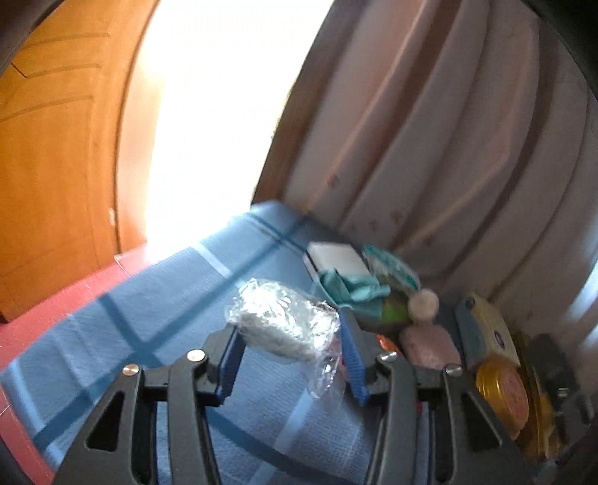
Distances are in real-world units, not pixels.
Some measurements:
Between the spot at [270, 217] and the spot at [150, 166], the distance is 37.6 inches.
The range from the camera to the spot at [314, 189] is 14.8 inches.
distance from the spot at [444, 168] to the spot at [314, 189] is roughly 8.5 inches
The direct distance between the spot at [318, 96] and the spot at [108, 347] works out to 16.4 inches.
The range from the camera to the spot at [444, 168] is 10.0 inches.
The spot at [270, 217] lies at roughly 12.3 inches from the camera.
Between the spot at [108, 347] and the spot at [318, 96], the one lying at greater depth is the spot at [318, 96].
The spot at [357, 77] has a depth from the camera of 10.5 inches.
